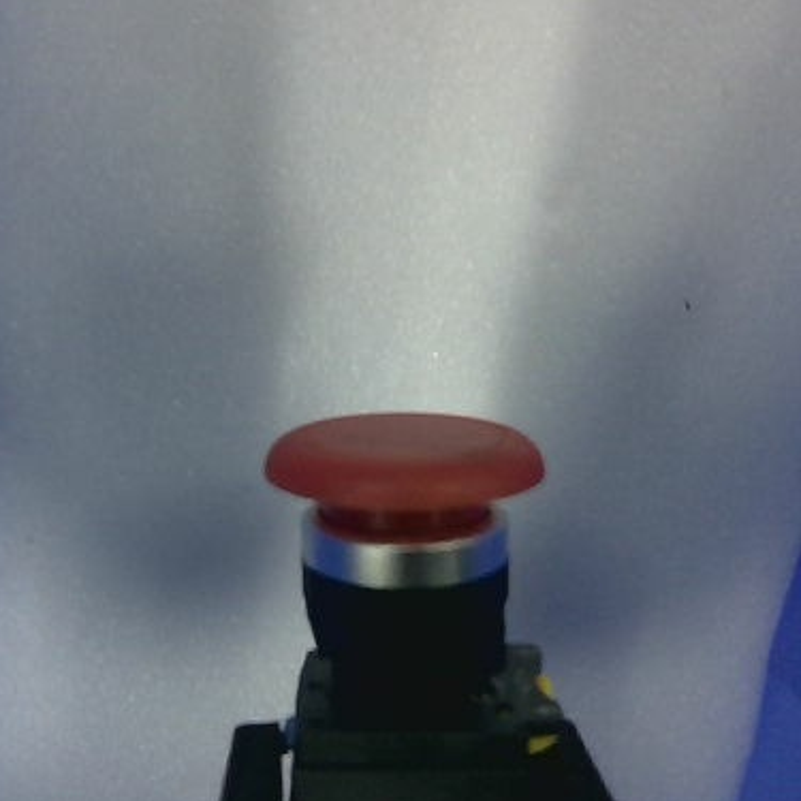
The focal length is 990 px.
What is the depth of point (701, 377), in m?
0.194
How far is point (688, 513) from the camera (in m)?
0.203
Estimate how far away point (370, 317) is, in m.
0.185
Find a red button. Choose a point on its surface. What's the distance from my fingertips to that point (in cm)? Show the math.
Where the fingertips would meet: at (402, 778), depth ≈ 16.0 cm
Red button: at (389, 475), depth ≈ 15.3 cm
Ahead = object depth - fingertip depth = 15.3 - 16.0 = -0.7 cm
Right of the fingertips ≈ -0.2 cm
Down from the fingertips ≈ -4.9 cm
Straight-line distance = √(ahead² + right² + down²) = √((-0.7)² + (-0.2)² + (-4.9)²) = 5.0 cm
